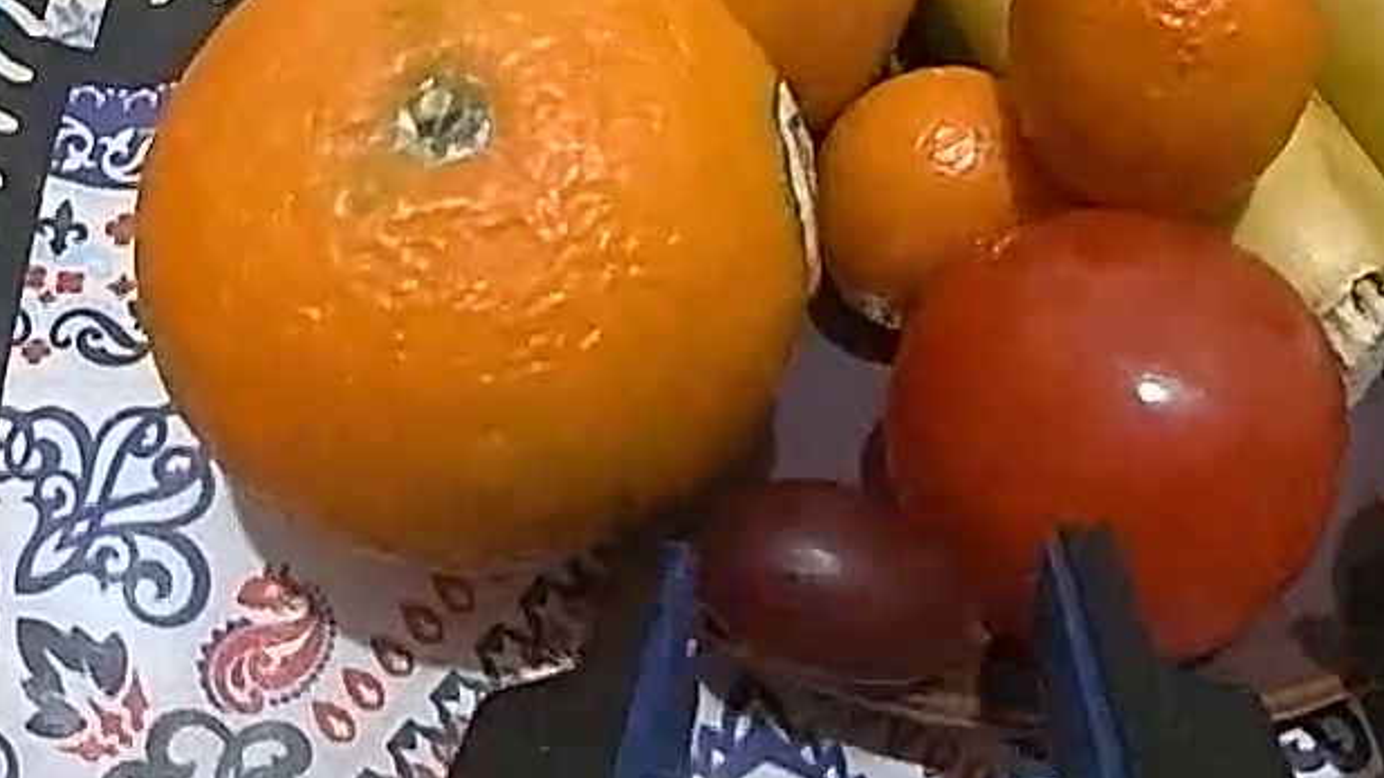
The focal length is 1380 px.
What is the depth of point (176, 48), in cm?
18.1
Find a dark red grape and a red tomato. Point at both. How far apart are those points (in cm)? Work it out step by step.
Dark red grape: at (835, 579), depth ≈ 12.9 cm
Red tomato: at (1115, 422), depth ≈ 12.6 cm
Offset in the image plane ≈ 3.0 cm
Depth offset = 12.9 − 12.6 = 0.3 cm
Straight-line distance = √(offset in the image plane² + depth offset²) = √(3.0² + 0.3²) = 3.0 cm
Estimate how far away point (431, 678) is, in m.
0.139
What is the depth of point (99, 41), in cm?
17.7
